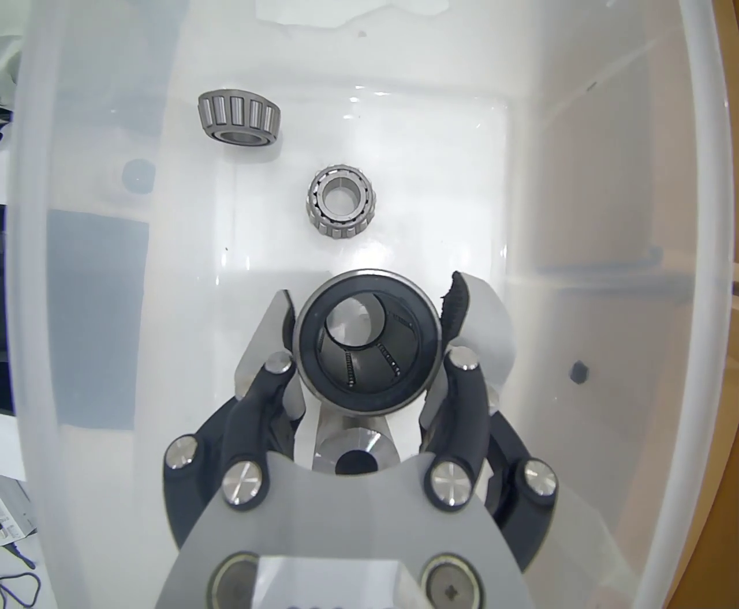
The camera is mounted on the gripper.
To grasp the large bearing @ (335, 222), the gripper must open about 3.5 centimeters.
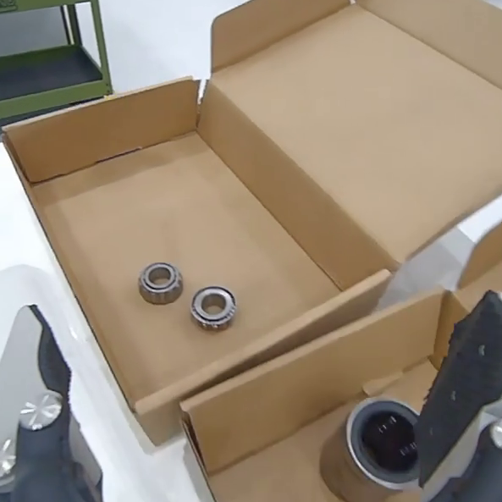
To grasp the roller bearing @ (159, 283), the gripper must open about 3.6 centimeters.
